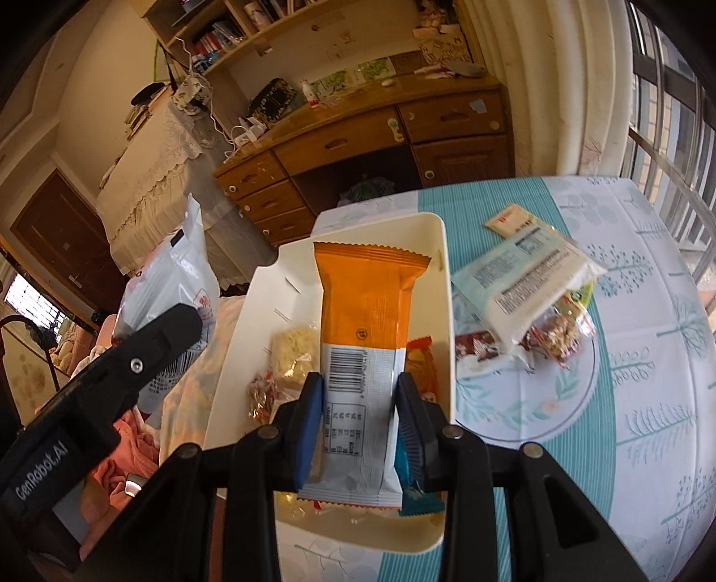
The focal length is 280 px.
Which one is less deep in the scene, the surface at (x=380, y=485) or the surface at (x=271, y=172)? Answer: The surface at (x=380, y=485).
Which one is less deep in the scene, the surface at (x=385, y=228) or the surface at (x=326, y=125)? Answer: The surface at (x=385, y=228).
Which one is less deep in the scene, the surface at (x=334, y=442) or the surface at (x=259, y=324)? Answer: The surface at (x=334, y=442).
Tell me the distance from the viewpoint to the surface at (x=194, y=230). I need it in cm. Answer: Roughly 11.5 centimeters.
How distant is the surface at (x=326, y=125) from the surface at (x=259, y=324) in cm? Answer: Roughly 76.4 centimeters.
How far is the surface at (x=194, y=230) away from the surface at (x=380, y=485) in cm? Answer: Roughly 14.9 centimeters.
